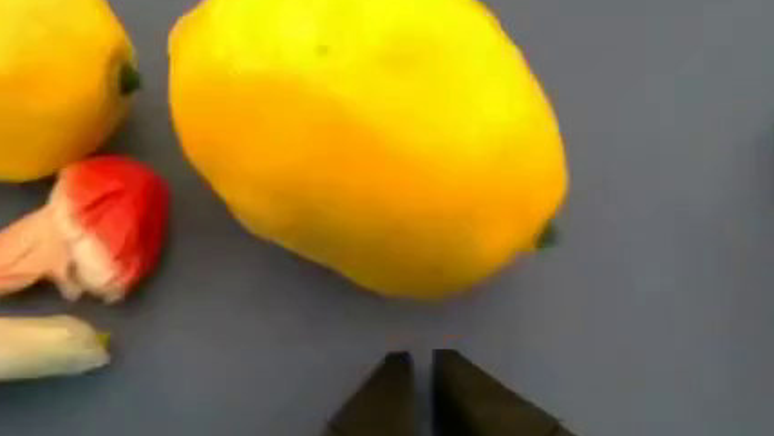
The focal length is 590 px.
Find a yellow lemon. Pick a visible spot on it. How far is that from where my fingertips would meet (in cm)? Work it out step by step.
Where the fingertips would meet: pixel (412, 383), depth ≈ 10.9 cm
Yellow lemon: pixel (366, 122), depth ≈ 7.4 cm
Ahead = object depth − fingertip depth = 7.4 − 10.9 = -3.5 cm
Right of the fingertips ≈ -0.9 cm
Down from the fingertips ≈ -3.9 cm
Distance = √(ahead² + right² + down²) = √((-3.5)² + (-0.9)² + (-3.9)²) = 5.3 cm
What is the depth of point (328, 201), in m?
0.080
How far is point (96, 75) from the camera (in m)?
0.101
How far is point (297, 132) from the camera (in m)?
0.076
